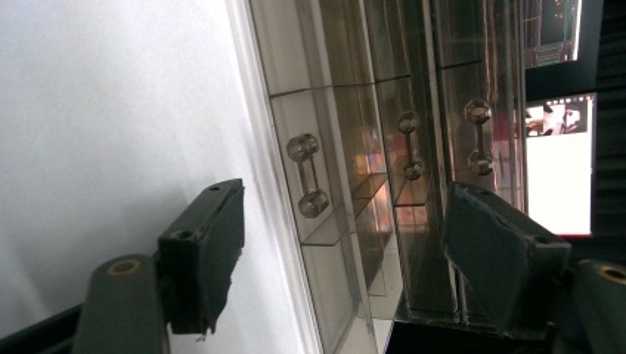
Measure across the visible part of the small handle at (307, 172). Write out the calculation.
Actual span ≈ 3.5 cm
Opposite edges: (300, 134), (316, 215)
Apparent span = √((316 − 300)² + (215 − 134)²) = 83 px
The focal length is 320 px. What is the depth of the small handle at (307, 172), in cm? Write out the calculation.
Distance from the camera = focal length × actual span / apparent span = 320 × 3.5 / 83 = 13.5 cm
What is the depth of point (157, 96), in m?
0.093
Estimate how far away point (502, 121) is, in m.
0.152
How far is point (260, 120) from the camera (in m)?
0.138
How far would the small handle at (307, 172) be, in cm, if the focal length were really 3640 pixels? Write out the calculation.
Distance from the camera = focal length × actual span / apparent span = 3640 × 3.5 / 83 = 153.5 cm
